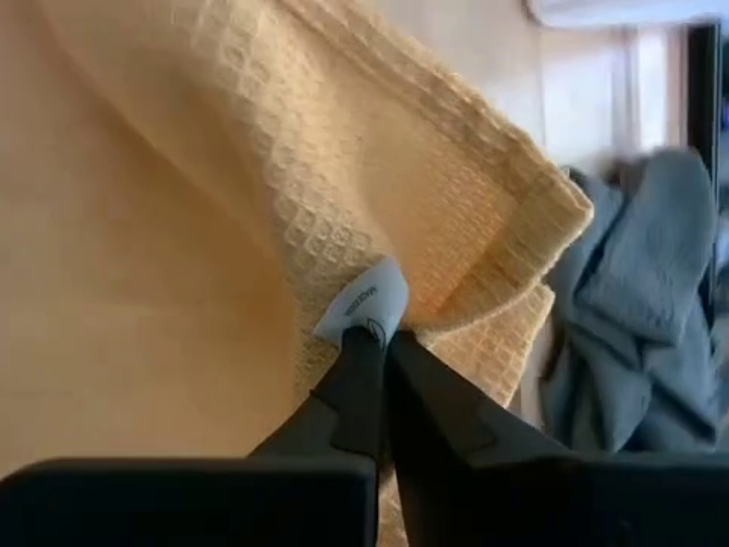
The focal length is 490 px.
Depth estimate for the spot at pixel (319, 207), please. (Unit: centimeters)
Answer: Approximately 11.5 centimetres.
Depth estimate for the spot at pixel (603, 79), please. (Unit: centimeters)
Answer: Approximately 34.0 centimetres.
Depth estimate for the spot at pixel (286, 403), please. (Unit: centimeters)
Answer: Approximately 19.1 centimetres.
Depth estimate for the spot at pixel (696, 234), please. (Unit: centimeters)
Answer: Approximately 33.6 centimetres.
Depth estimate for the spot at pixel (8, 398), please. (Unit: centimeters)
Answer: Approximately 13.1 centimetres.
